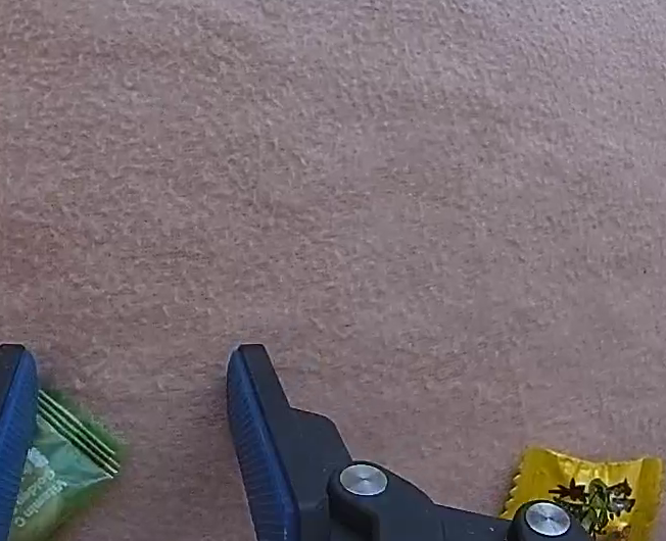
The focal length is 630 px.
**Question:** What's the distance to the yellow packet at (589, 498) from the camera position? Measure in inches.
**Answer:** ~5.2 in

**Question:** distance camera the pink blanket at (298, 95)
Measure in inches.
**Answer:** ~5.4 in

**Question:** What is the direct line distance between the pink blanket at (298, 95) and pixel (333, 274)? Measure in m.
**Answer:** ~0.041 m

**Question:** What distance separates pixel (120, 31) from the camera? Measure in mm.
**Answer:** ~130 mm

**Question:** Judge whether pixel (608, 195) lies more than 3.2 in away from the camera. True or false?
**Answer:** True

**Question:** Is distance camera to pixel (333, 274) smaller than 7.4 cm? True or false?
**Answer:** False

